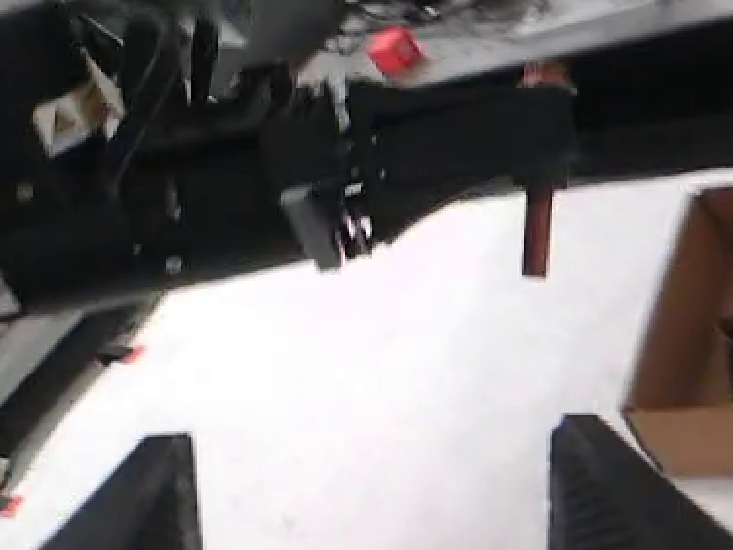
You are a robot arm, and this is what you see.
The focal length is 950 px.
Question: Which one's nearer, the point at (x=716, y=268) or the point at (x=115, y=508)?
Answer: the point at (x=115, y=508)

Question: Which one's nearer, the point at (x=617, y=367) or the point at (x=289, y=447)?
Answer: the point at (x=617, y=367)

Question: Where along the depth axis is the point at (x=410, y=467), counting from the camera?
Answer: 46.5 cm

